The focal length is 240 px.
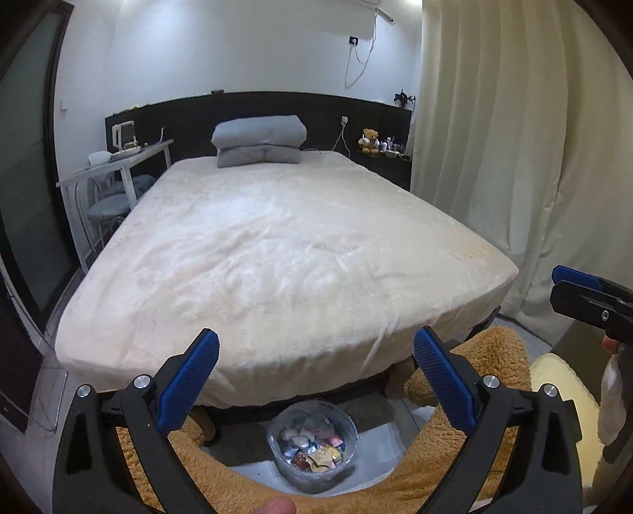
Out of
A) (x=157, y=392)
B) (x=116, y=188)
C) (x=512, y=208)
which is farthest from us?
(x=116, y=188)

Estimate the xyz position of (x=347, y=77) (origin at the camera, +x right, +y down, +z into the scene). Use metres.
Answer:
(0.286, -1.781, 1.831)

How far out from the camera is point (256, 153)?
5.153 ft

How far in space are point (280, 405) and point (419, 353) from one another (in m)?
0.711

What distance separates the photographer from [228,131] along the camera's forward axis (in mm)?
1461

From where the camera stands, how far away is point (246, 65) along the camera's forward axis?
1.530 meters

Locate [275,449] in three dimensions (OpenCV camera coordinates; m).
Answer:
(-0.109, 0.488, 0.500)

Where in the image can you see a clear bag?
(313,447)

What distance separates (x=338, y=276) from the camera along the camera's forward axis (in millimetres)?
581

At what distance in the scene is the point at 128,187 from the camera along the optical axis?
0.973 m

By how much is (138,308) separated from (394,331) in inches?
22.00

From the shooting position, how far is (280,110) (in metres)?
1.817

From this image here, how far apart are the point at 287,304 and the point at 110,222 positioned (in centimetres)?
142.6

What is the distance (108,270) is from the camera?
0.503 meters

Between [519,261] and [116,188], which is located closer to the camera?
[519,261]

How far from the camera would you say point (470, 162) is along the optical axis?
4.601ft

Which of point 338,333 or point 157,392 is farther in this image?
point 338,333

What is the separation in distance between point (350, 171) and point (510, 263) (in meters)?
1.133

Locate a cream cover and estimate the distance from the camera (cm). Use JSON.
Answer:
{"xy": [277, 245], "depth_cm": 67.5}
